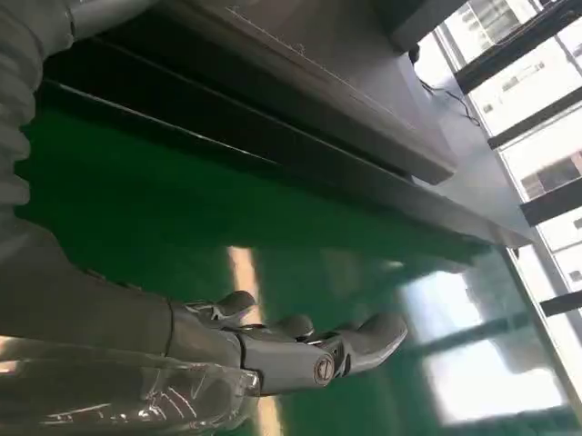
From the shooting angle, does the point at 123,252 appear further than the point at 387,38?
No

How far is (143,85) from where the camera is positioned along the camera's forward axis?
20.8 cm

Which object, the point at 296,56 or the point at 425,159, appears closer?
the point at 296,56

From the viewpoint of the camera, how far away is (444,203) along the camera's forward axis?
403 mm

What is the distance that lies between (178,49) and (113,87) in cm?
4.3

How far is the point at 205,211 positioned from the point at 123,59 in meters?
0.100

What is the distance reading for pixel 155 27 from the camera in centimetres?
18.0

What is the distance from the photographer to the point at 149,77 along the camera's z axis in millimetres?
204

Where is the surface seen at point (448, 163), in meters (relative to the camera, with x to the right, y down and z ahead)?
(0.139, -0.048, 0.344)

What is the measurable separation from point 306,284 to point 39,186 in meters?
0.178

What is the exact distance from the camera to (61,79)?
0.197 m

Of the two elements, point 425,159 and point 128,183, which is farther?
point 425,159

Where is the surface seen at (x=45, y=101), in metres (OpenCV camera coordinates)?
(-0.131, -0.062, 0.211)

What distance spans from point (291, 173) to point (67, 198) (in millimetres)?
184

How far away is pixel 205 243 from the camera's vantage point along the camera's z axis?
243 mm

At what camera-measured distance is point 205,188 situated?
0.861ft

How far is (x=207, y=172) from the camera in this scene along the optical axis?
0.271 metres

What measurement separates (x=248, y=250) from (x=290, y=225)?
2.10 inches

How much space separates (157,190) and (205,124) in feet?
0.162

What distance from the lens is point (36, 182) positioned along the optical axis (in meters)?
0.189

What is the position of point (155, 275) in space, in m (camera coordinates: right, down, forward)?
(-0.072, 0.031, 0.209)
